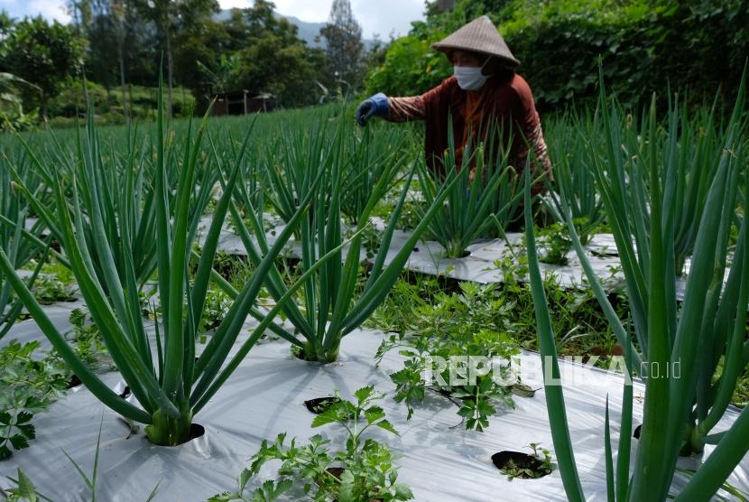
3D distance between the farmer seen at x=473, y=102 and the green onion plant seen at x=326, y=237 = 5.2 ft.
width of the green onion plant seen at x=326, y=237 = 1.7 ft.
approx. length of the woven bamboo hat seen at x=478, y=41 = 1.1 ft.
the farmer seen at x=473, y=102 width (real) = 2.3 ft.
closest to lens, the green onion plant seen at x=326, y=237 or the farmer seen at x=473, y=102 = The green onion plant.
